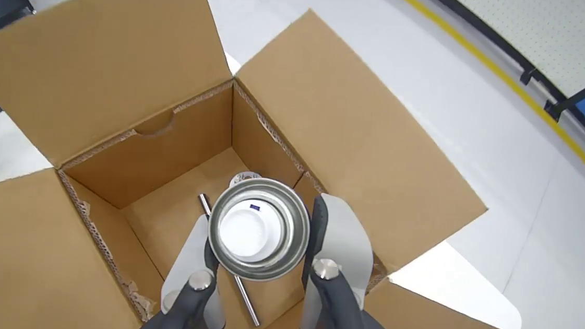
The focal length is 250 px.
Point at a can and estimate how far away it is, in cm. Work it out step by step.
Pixel: (259, 222)
Edge pixels: (258, 178), (258, 280)
Size in the image = 280 - 178 = 102 px
Real size ~ 3.9 cm
Depth = focal length * real size / size in the image = 250 * 3.9 / 102 = 9.6 cm
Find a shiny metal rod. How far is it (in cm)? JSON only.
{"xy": [203, 199], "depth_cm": 40.9}
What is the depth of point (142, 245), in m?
0.39
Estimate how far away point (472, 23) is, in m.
1.61
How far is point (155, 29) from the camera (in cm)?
24.6
